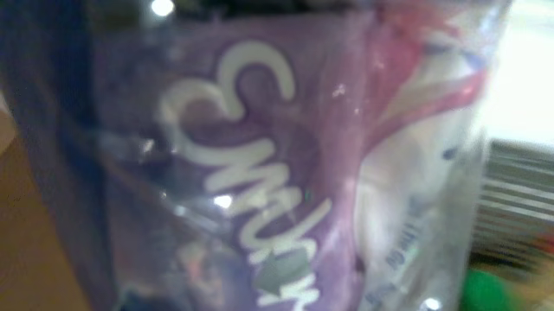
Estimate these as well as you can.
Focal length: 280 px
Quick one: the surface at (539,123) or the surface at (533,20), which is farther out from the camera? The surface at (539,123)
Can you measure the surface at (539,123) to the surface at (533,20)? 0.134 m
